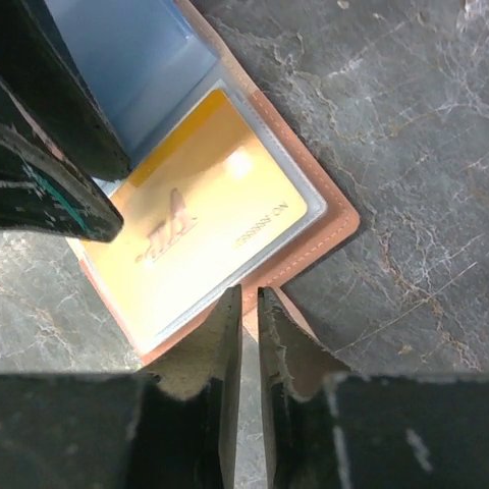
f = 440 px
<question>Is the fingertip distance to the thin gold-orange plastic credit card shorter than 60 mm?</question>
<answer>Yes</answer>
